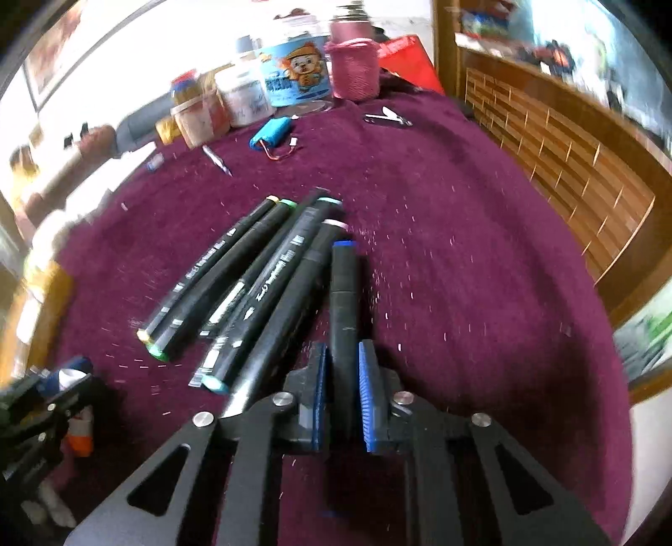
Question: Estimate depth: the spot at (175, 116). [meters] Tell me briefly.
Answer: About 0.283m from the camera.

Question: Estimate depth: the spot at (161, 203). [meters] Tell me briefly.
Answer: About 0.250m from the camera.

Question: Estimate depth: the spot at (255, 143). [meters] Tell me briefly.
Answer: About 0.264m from the camera.

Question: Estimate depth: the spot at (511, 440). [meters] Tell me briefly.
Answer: About 0.052m from the camera.

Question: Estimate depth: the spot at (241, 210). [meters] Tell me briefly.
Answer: About 0.208m from the camera.

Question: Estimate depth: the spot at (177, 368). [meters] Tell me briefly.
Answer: About 0.134m from the camera.

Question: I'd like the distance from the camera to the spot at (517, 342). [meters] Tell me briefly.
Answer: Depth: 0.116m.

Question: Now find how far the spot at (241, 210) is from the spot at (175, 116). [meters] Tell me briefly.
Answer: Roughly 0.275m.

